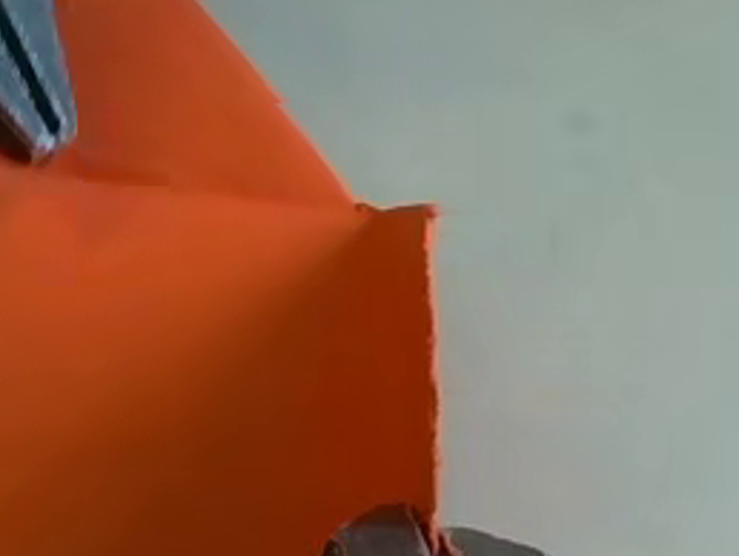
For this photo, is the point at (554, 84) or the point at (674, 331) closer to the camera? point at (674, 331)
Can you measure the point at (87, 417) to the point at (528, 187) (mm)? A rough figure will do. 94
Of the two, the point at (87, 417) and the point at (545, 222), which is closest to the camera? point at (87, 417)
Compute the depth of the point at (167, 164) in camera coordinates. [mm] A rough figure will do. 147
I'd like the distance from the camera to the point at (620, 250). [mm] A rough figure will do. 185
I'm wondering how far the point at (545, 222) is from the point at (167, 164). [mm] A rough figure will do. 68
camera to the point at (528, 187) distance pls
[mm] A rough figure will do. 191
